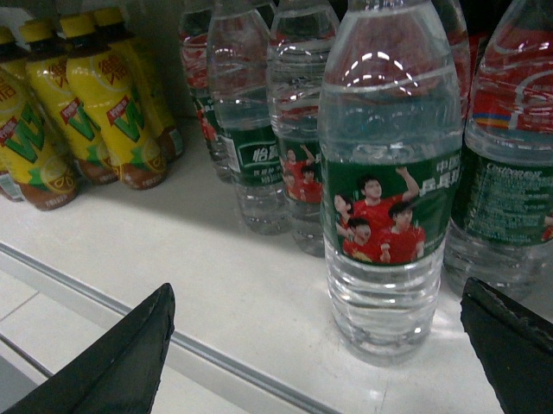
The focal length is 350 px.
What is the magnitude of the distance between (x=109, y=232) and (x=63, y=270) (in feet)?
0.203

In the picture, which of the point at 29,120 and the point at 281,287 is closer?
the point at 281,287

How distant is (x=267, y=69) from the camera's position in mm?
231

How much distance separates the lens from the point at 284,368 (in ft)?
0.758

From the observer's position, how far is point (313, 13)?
20.4cm

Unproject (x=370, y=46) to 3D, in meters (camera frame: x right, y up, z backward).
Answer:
(0.031, 0.062, -0.123)

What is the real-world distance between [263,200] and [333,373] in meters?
0.157

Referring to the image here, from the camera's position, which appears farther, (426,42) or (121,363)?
(426,42)

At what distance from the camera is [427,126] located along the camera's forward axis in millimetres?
125

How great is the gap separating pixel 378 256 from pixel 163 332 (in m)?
0.099

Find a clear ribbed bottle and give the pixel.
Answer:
(389, 191)

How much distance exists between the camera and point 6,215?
18.03 inches

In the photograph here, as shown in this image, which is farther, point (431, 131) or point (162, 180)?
point (162, 180)

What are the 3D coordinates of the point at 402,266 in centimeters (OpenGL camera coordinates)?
(5.5, -2.3, -15.8)

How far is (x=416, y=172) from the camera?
0.130 metres

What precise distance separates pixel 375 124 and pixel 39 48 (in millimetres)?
447

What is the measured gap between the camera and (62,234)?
0.403 metres

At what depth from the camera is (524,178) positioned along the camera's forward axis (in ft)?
0.582
